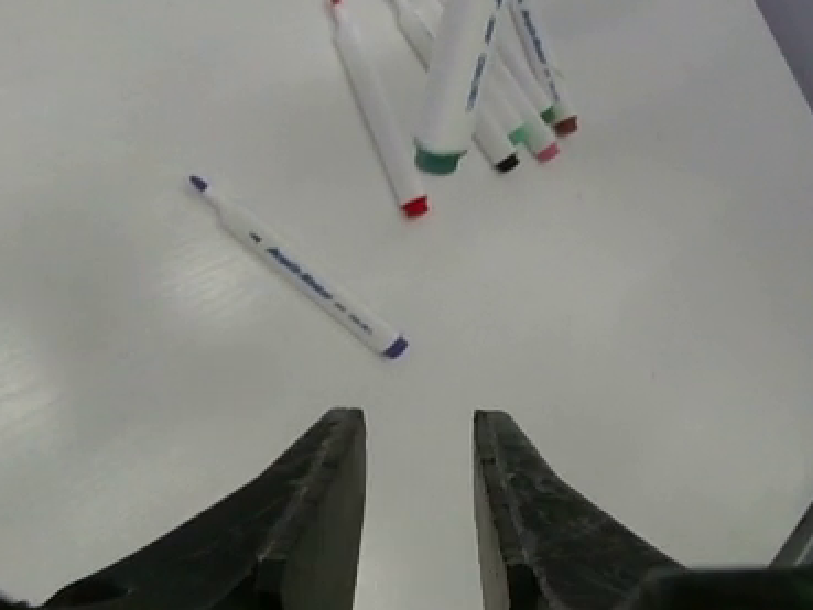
[request] If I wanted my jaws lined up with the pen at [384, 340], how far would I slide sideways? Answer in a sentence.
[reply] Measured sideways from the fingers, the position of the pen at [384, 340] is 22 mm left.
[request] Along the gripper's pointing direction, would the pen at [384, 340] lie beyond a 80 mm advance?
[reply] yes
